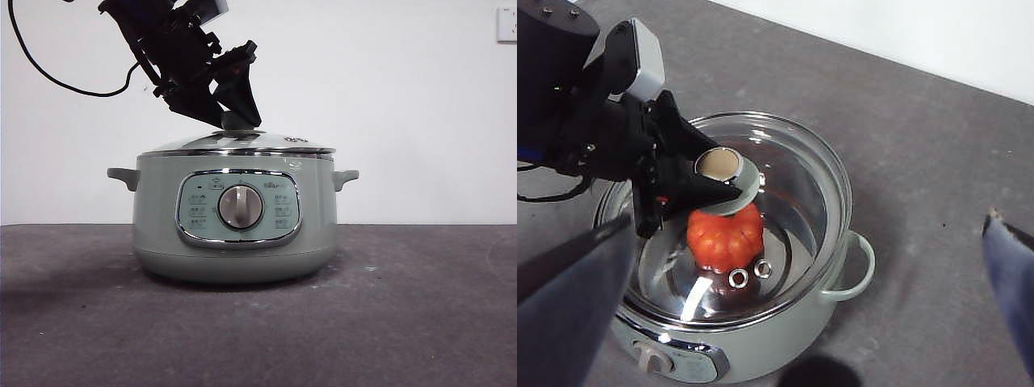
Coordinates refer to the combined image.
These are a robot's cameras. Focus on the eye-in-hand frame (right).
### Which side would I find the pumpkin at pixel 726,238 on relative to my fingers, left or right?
Left

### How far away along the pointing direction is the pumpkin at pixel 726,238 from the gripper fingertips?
30.1 cm

